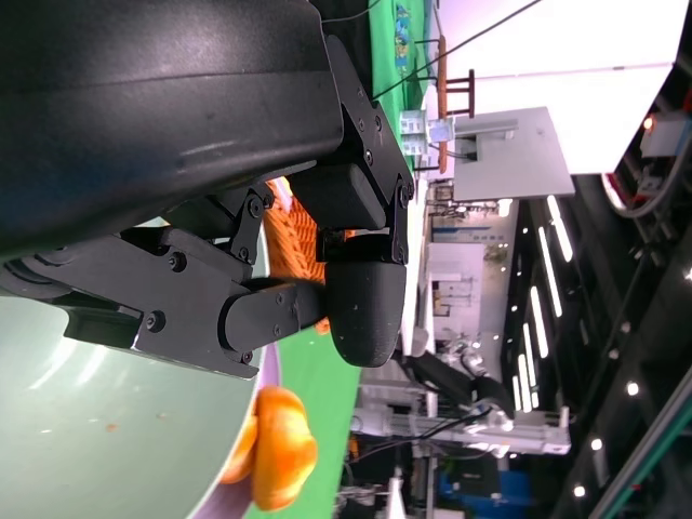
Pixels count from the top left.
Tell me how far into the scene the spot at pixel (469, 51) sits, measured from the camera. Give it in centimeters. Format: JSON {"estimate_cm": 189.1}
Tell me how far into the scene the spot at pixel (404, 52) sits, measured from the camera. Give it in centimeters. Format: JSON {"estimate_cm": 90.5}
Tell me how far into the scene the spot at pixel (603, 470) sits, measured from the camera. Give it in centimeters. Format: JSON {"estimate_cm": 494.2}
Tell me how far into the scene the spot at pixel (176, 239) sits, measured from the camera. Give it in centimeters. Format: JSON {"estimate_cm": 8.9}
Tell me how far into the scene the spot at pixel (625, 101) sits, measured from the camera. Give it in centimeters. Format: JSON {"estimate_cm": 195.1}
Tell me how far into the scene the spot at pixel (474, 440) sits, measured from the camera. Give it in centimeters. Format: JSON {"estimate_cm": 258.0}
